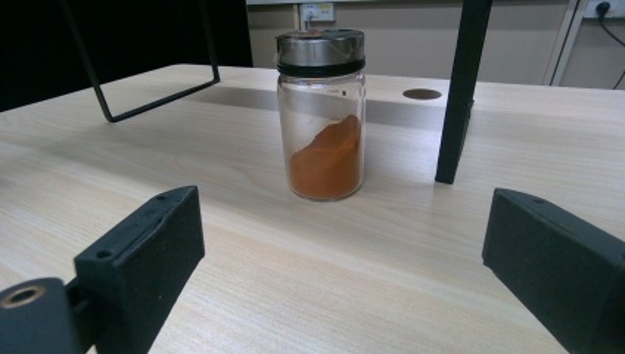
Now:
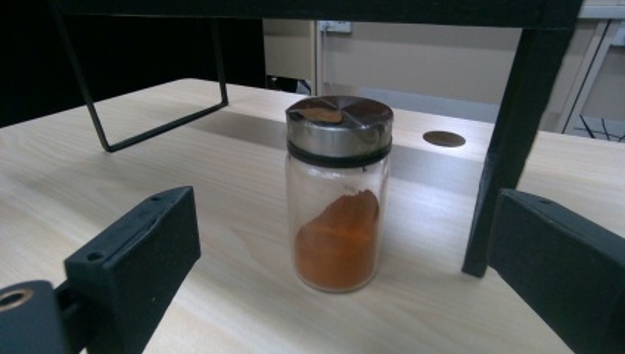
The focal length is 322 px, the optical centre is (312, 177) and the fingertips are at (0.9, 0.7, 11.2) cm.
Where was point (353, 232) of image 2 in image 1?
[339, 148]
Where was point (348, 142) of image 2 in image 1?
[328, 51]
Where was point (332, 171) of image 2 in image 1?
[317, 83]
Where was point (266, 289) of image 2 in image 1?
[266, 203]
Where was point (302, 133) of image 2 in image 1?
[290, 48]
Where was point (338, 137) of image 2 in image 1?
[319, 48]
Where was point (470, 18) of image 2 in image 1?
out of view
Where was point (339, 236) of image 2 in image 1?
[327, 153]
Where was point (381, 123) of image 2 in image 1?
[353, 36]
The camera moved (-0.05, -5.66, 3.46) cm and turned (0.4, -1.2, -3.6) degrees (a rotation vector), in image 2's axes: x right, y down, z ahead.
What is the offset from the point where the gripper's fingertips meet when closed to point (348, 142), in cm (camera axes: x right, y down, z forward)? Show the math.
Match in image 1: (328, 51)
Lens distortion: small
Without the rotation = (328, 51) rotated by (-0.4, 1.2, 3.6) degrees = (343, 55)
Shift in y = 55 - 142 = -87 px
Pixels from centre = 55 - 177 = -122 px
Depth = (focal length * move down - pixels from centre * move ahead) / shift = (322 * (-5.66) - (-122) * 3.46) / (-87) = (-1822.52 - (-422.12)) / (-87) = -1400.4 / (-87) = 16.1 cm
Right of the camera = (x - centre x) * depth / focal length = (348 - 312) * 16.1 / 322 = 1.8 cm
Down from the camera = (y - centre y) * depth / focal length = (142 - 177) * 16.1 / 322 = -1.8 cm
From the fingertips = (right, down, depth) - fingertips = (1.8, -1.8, 16.1) - (0.9, 0.7, 11.2) = (0.9, -2.5, 4.9) cm
Between the fingers? no
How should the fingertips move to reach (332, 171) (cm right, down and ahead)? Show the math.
Match in image 1: (317, 83)
Lens distortion: small
Without the rotation = (317, 83) rotated by (-0.4, 1.2, 3.6) degrees = (330, 86)
Shift in y = 86 - 171 = -85 px
Pixels from centre = 86 - 177 = -91 px
Depth = (focal length * move down - pixels from centre * move ahead) / shift = (322 * (-5.66) - (-91) * 3.46) / (-85) = (-1822.52 - (-314.86)) / (-85) = -1507.66 / (-85) = 17.7 cm
Right of the camera = (x - centre x) * depth / focal length = (332 - 312) * 17.7 / 322 = 1.1 cm
Down from the camera = (y - centre y) * depth / focal length = (171 - 177) * 17.7 / 322 = -0.3 cm
From the fingertips = (right, down, depth) - fingertips = (1.1, -0.3, 17.7) - (0.9, 0.7, 11.2) = (0.2, -1.0, 6.5) cm
Between the fingers? no
